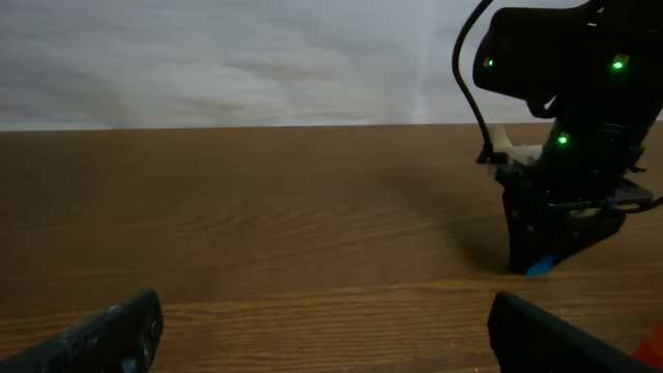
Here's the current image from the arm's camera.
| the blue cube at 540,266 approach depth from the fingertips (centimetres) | 19 |
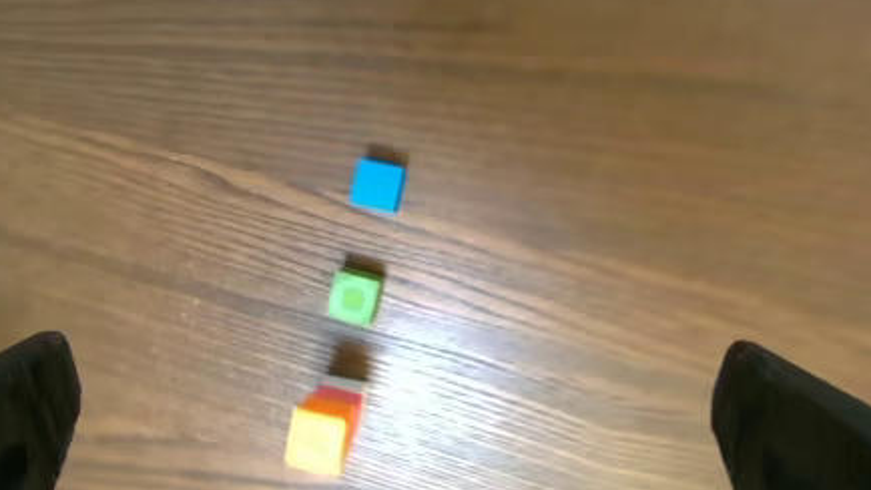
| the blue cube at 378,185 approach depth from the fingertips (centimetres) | 24 |
